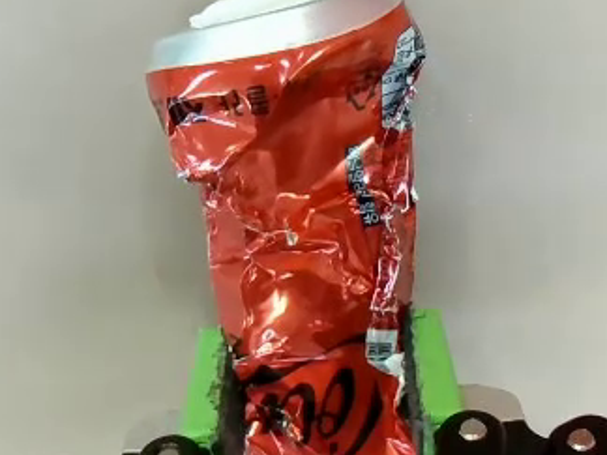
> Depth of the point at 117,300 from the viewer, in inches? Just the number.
6.9
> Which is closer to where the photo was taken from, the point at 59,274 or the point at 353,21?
point at 353,21
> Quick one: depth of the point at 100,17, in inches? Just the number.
5.9
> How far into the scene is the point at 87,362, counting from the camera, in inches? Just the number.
7.1
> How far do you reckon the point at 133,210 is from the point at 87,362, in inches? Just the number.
1.9
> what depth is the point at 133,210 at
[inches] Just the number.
6.6
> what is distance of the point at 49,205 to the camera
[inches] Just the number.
6.5
